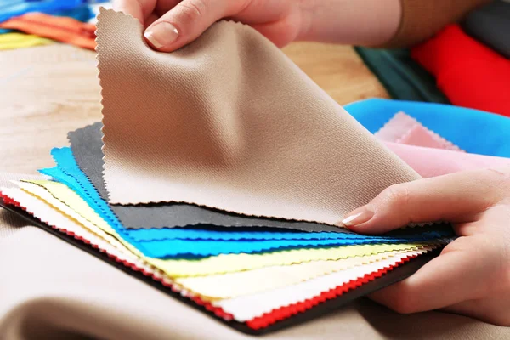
Distance of the beige fabric swatch at (229, 127) from the lens in mm? Just the number.

397

In this picture, how far from the camera is the yellow fabric swatch at (223, 259) in mm? Just the number.

320

Estimate the camera's range to the grey fabric swatch at (165, 212). Measure in mm. Just the number.

335

